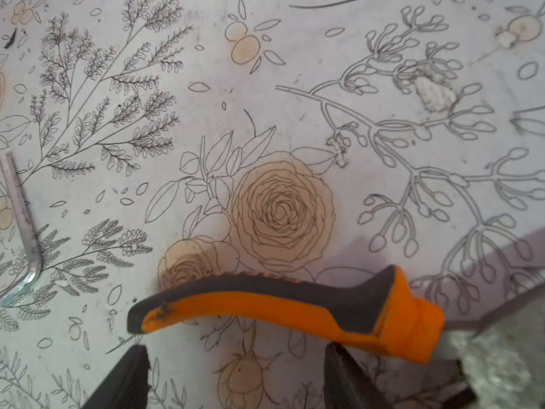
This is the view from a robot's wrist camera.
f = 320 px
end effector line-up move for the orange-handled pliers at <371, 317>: Right by 3.6 cm / up by 2.3 cm.
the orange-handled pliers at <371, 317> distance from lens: 8.1 cm.
